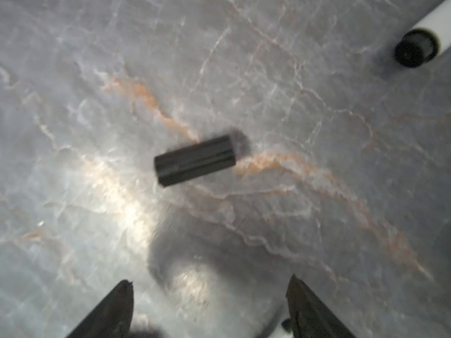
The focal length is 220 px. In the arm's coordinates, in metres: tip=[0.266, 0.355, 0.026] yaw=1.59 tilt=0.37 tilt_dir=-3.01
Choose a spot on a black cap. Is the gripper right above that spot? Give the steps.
Black cap: pixel (418, 47)
Spot straight below the gripper: (210, 276)
Error right in the image ~ 0.080 m
Error up in the image ~ 0.095 m
Image right, in the arm's axes = (cos(yaw), sin(yaw)) = (cos(1.59), sin(1.59)) = (-0.019, 1.000)
Image up, in the arm's axes = (-sin(yaw), cos(yaw)) = (-1.000, -0.019)
Move = error right * image right + error up * image up = 0.080 * (-0.019, 1.000) + 0.095 * (-1.000, -0.019) = (-0.097, 0.078) m
Goal = tip + move = (0.266, 0.355) + (-0.097, 0.078) = (0.169, 0.433) m
Length of the move = sqrt((-0.097)**2 + 0.078**2) = 0.124 m
Lined up (within 0.02 m)? 0.124 >= 0.02, so no
